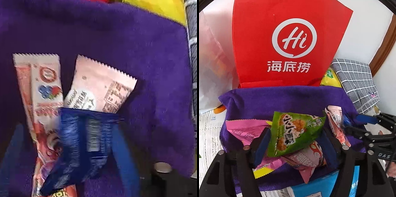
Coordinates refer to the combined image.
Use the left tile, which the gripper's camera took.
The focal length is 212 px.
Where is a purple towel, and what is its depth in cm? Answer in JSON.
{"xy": [63, 31], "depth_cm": 21.6}
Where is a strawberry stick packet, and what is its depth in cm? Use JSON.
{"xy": [43, 113], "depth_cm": 14.8}
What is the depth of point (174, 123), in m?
0.138
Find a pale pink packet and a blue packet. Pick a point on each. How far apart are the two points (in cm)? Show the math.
Pale pink packet: at (98, 89), depth ≈ 16.7 cm
Blue packet: at (80, 148), depth ≈ 12.1 cm
Gap across the image ≈ 3.6 cm
Depth gap = 16.7 - 12.1 = 4.6 cm
Straight-line distance = √(gap across the image² + depth gap²) = √(3.6² + 4.6²) = 5.8 cm
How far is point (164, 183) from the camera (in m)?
0.067
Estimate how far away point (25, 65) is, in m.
0.155
